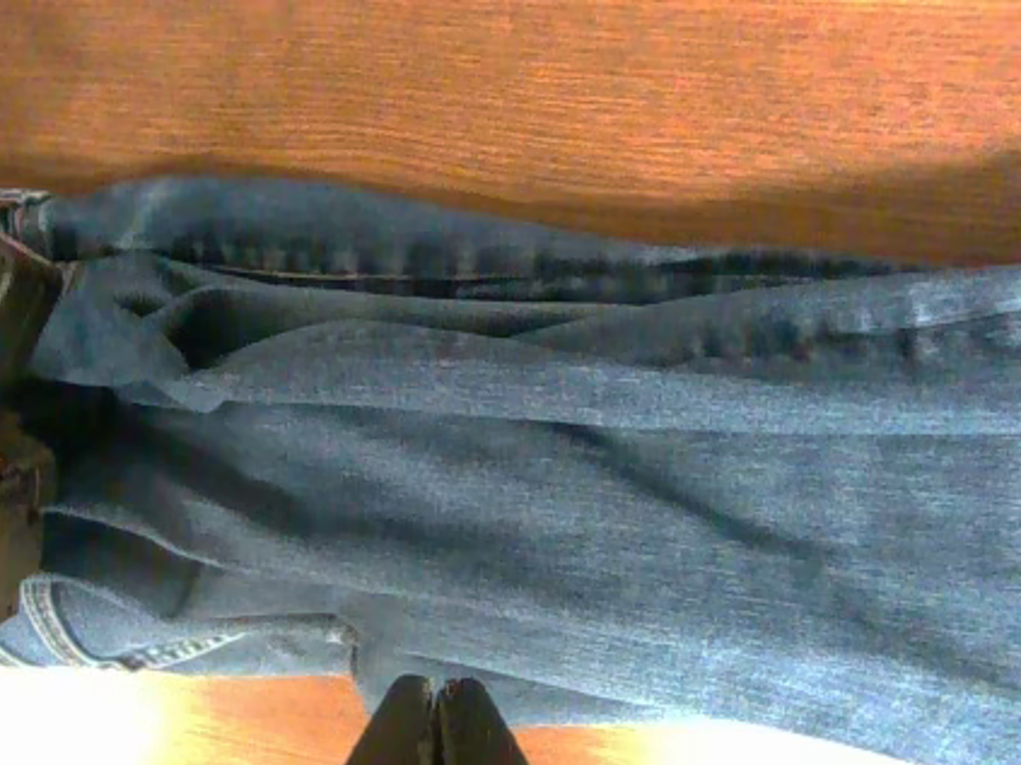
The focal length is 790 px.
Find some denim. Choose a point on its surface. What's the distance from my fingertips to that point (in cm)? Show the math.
Where the fingertips would meet: pixel (433, 719), depth ≈ 9.5 cm
Denim: pixel (660, 483), depth ≈ 27.1 cm
Ahead = object depth - fingertip depth = 27.1 - 9.5 = 17.6 cm
Right of the fingertips ≈ 7.8 cm
Down from the fingertips ≈ -1.7 cm
Total distance = √(ahead² + right² + down²) = √(17.6² + 7.8² + (-1.7)²) = 19.3 cm
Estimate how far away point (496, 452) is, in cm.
28.0
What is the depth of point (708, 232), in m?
0.308
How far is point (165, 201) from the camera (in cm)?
33.0
